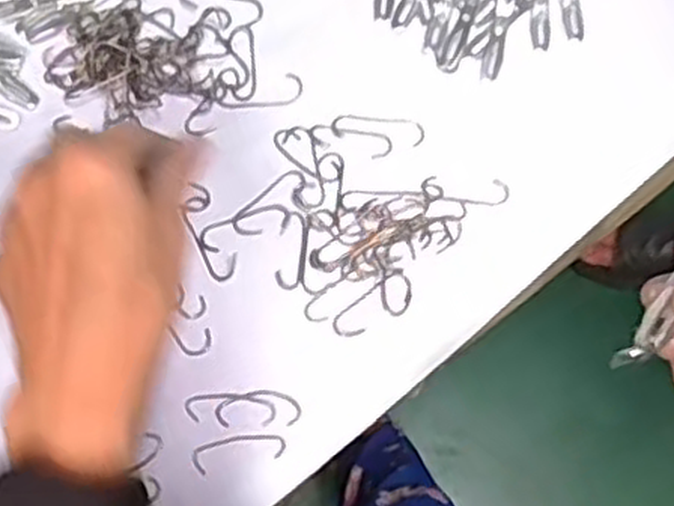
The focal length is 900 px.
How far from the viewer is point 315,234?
0.445m

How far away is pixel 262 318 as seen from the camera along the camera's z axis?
16.84 inches

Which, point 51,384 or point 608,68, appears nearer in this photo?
point 51,384

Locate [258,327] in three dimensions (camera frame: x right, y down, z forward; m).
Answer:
(-0.038, 0.036, 0.426)

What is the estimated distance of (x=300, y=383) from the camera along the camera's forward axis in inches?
16.44

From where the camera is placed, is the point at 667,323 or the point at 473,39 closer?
the point at 667,323

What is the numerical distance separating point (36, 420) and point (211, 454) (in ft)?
0.417

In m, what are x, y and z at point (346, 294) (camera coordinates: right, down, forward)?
(0.004, 0.020, 0.435)

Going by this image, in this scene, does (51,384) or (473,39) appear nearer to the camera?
(51,384)

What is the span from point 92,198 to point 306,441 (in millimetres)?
163

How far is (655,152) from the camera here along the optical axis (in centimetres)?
48.4

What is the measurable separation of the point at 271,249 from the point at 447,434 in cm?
80.5

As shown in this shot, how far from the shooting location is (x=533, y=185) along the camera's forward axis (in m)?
0.462

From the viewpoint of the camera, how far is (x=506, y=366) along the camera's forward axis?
44.21 inches

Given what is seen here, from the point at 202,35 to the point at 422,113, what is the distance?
12.2 centimetres

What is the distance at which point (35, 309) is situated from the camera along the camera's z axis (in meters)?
0.306

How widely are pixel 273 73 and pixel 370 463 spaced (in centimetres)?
60.0

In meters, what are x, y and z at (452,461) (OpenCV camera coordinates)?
(0.148, 0.275, 1.191)

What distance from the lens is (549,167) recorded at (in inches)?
18.38

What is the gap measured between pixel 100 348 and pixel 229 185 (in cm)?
17.2

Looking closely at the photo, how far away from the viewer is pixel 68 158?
1.024 feet
